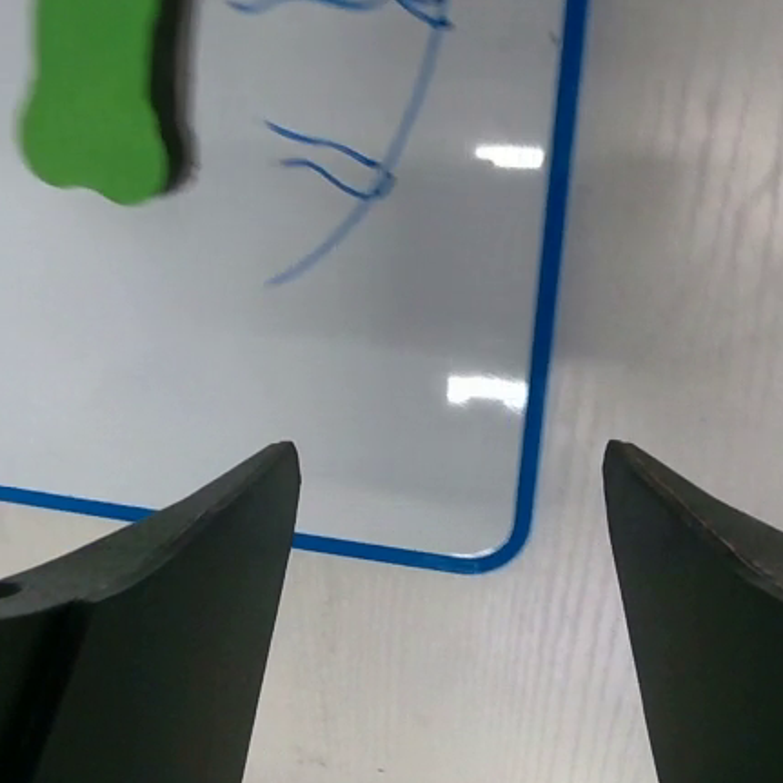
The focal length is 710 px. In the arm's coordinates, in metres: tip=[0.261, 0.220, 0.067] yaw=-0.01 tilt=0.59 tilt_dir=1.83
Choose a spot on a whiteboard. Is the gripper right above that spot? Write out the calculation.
Whiteboard: pixel (102, 353)
Going straight down, the gripper lands at: (484, 383)
Offset right in the picture ~ -0.121 m
Offset up in the picture ~ 0.004 m
Picture right, in the arm's axes = (cos(yaw), sin(yaw)) = (cos(-0.01), sin(-0.01)) = (1.000, -0.010)
Picture up, in the arm's axes = (-sin(yaw), cos(yaw)) = (0.010, 1.000)
Move = offset right * picture right + offset up * picture up = -0.121 * (1.000, -0.010) + 0.004 * (0.010, 1.000) = (-0.121, 0.005) m
Target = tip + move = (0.261, 0.220) + (-0.121, 0.005) = (0.140, 0.225) m
Length of the move = sqrt((-0.121)**2 + 0.005**2) = 0.121 m
Lined up (within 0.02 m)? 0.121 >= 0.02, so no
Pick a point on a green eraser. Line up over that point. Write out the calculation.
Green eraser: pixel (91, 129)
Going straight down, the gripper lands at: (484, 383)
Offset right in the picture ~ -0.100 m
Offset up in the picture ~ 0.069 m
Picture right, in the arm's axes = (cos(yaw), sin(yaw)) = (cos(-0.01), sin(-0.01)) = (1.000, -0.010)
Picture up, in the arm's axes = (-sin(yaw), cos(yaw)) = (0.010, 1.000)
Move = offset right * picture right + offset up * picture up = -0.100 * (1.000, -0.010) + 0.069 * (0.010, 1.000) = (-0.099, 0.070) m
Target = tip + move = (0.261, 0.220) + (-0.099, 0.070) = (0.162, 0.290) m
Length of the move = sqrt((-0.099)**2 + 0.070**2) = 0.121 m
Lined up to begin with (within 0.02 m)? 0.121 >= 0.02, so no
